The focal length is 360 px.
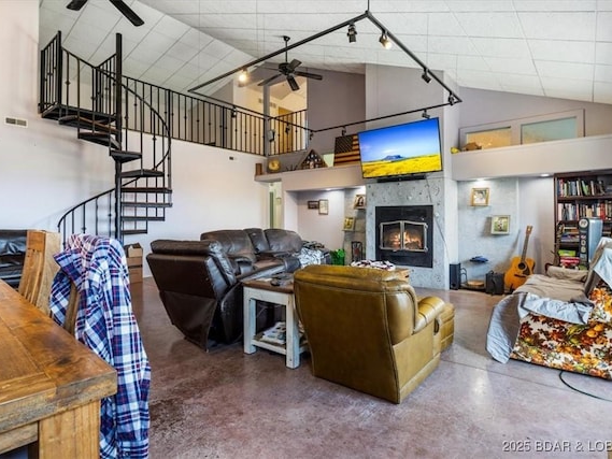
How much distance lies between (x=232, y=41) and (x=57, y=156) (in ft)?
12.7

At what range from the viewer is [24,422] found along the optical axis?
0.65 m

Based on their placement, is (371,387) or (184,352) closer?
(371,387)

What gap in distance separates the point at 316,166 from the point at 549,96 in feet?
14.0

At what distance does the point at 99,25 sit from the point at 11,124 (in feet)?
8.28

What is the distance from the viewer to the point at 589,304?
2.55 m

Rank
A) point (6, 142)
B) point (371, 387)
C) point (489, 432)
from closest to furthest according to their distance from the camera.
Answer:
point (489, 432)
point (371, 387)
point (6, 142)

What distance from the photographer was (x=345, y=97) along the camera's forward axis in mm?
7783

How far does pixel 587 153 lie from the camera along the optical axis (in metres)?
4.76

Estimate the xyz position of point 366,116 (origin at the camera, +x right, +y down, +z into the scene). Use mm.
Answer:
(1150, -2150, 6770)

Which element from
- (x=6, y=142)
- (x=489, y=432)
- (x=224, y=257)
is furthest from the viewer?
(x=6, y=142)

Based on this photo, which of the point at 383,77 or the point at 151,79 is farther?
the point at 151,79

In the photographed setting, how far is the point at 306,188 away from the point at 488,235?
372cm

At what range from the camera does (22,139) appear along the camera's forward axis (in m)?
5.41

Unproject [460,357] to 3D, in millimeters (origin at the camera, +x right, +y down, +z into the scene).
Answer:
(1304, 1077, 2978)

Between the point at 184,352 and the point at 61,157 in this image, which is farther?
the point at 61,157

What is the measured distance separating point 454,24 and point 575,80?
1826mm

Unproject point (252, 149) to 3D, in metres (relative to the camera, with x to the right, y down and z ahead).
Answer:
(-1.42, -2.10, 9.45)

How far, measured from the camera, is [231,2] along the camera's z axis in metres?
5.14

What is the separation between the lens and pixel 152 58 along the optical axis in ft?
25.6

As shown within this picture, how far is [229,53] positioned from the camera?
826 cm

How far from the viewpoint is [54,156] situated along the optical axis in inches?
227

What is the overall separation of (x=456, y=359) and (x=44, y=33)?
845cm
